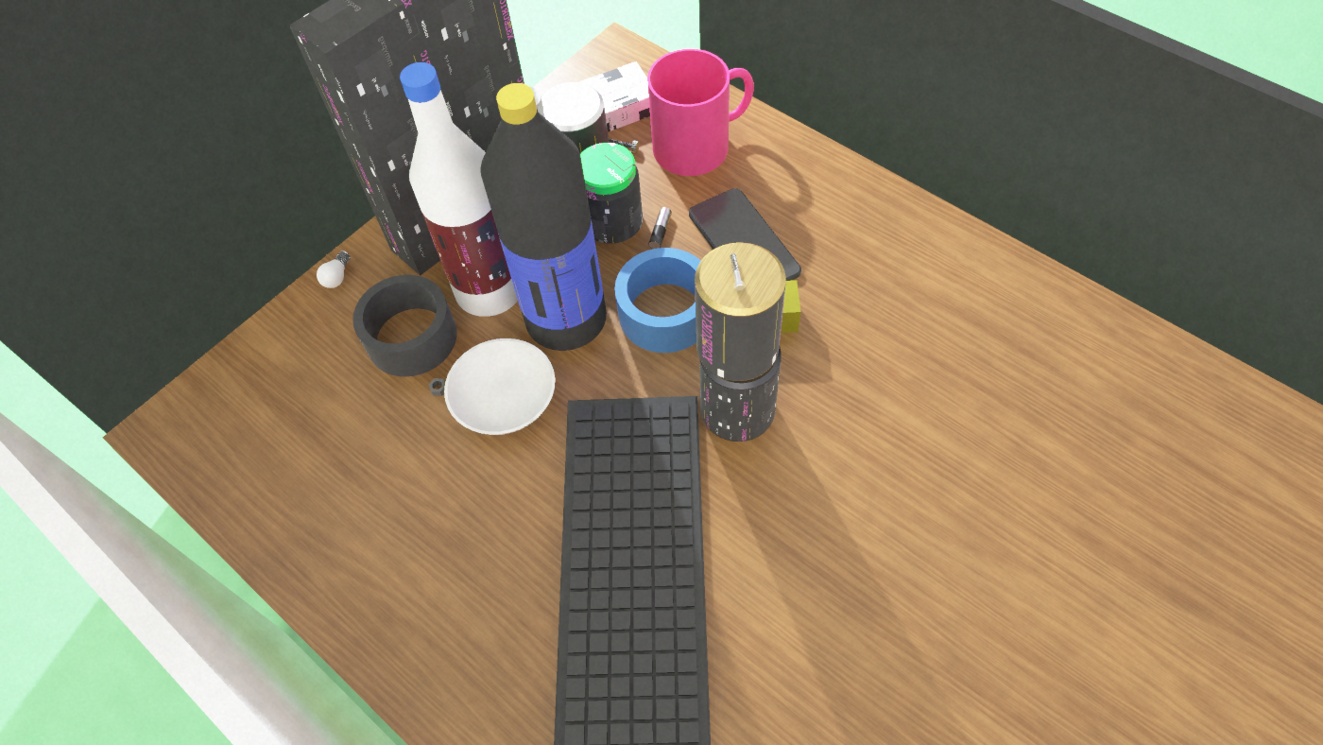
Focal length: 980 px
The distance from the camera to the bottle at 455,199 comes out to 90 centimetres.
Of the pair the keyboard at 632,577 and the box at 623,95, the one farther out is the box.
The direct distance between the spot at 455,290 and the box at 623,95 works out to 33 centimetres.
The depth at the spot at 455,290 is 103 centimetres.
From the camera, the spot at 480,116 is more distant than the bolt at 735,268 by 22 centimetres.
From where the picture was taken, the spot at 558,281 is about 92 centimetres away.
